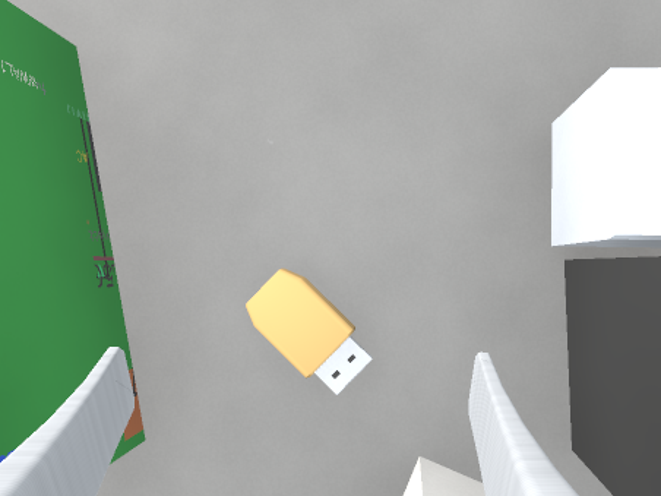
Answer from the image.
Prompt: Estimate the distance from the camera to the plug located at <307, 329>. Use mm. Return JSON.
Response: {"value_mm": 158}

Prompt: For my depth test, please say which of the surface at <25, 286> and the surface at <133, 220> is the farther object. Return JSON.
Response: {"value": "surface at <133, 220>"}

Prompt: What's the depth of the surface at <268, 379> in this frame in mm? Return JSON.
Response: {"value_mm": 169}

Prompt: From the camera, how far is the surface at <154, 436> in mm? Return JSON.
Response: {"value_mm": 173}

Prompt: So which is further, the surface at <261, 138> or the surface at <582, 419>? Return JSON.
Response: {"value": "surface at <261, 138>"}

